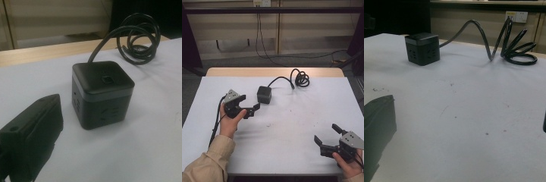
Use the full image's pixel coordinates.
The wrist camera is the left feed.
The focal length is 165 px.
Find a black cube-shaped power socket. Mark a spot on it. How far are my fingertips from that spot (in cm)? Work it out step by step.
Where the fingertips would meet: at (129, 101), depth: about 11.4 cm
Black cube-shaped power socket: at (102, 92), depth: about 16.6 cm
Ahead = object depth - fingertip depth = 16.6 - 11.4 = 5.2 cm
Right of the fingertips: about -2.3 cm
Down from the fingertips: about -0.6 cm
Straight-line distance = sqrt(ahead^2 + right^2 + down^2) = sqrt(5.2^2 + (-2.3)^2 + (-0.6)^2) = 5.7 cm
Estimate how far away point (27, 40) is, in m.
1.483
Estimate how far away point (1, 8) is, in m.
1.093
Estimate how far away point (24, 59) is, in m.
0.327
